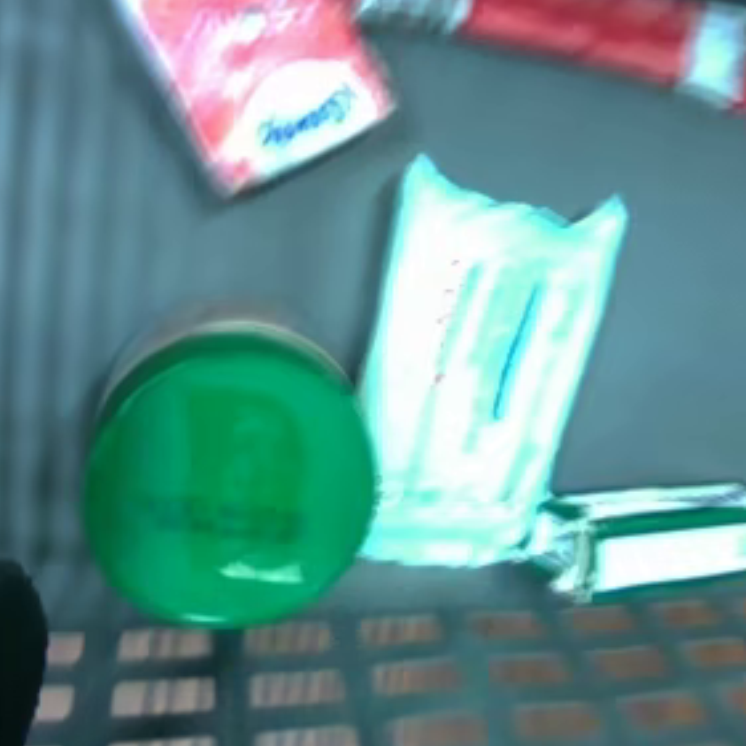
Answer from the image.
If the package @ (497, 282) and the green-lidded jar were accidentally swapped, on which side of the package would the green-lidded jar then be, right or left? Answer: Right
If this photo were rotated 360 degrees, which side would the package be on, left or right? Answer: Right
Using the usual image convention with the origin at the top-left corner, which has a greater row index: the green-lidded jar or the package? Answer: The green-lidded jar
